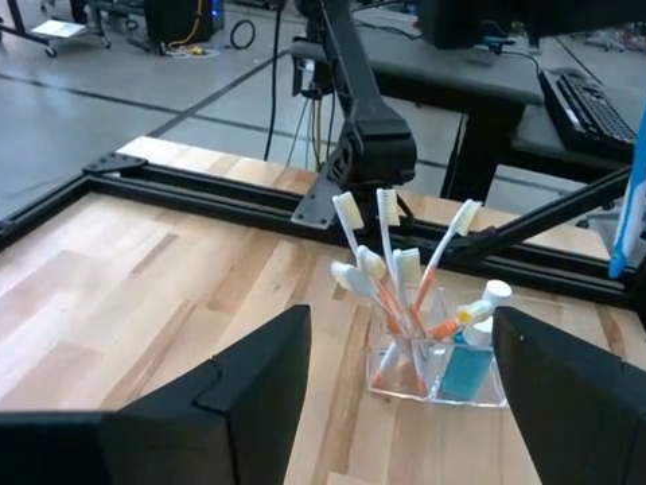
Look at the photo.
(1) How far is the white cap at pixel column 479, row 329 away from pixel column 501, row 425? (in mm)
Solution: about 106 mm
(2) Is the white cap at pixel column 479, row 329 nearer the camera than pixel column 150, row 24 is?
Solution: yes
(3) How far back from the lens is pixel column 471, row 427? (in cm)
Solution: about 36 cm
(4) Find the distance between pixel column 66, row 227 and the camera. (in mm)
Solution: about 544 mm
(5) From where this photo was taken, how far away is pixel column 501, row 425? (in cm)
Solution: about 36 cm
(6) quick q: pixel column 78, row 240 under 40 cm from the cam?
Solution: no
